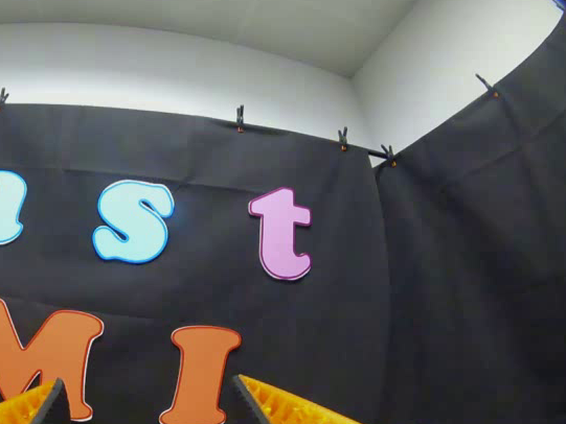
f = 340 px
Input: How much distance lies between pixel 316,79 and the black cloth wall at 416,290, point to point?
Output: ~178 cm
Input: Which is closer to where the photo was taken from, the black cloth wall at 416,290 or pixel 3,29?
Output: The black cloth wall at 416,290.
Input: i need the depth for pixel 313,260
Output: Somewhere near 75 cm.
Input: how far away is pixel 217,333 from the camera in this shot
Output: Estimated at 60 cm.
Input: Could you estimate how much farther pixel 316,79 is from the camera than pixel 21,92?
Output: Pixel 316,79 sits 95 cm further back.
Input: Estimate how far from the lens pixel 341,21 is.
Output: 187 cm or so.
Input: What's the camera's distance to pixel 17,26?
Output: The depth is 131 cm.
